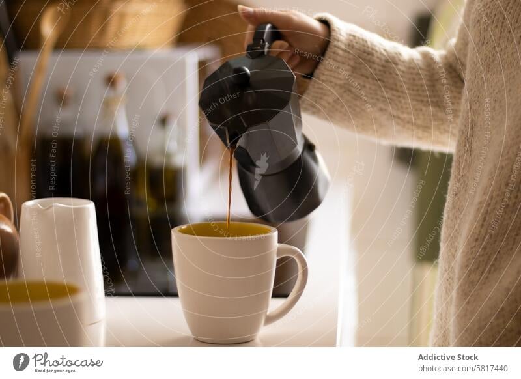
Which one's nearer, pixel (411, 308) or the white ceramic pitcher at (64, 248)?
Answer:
white ceramic pitcher at (64, 248)
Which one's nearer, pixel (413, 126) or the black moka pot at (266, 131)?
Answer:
black moka pot at (266, 131)
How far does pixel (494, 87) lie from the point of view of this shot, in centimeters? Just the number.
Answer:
84.0
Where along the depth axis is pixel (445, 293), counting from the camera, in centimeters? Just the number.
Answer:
87.9
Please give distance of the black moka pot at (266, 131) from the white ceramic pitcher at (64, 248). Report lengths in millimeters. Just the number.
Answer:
226
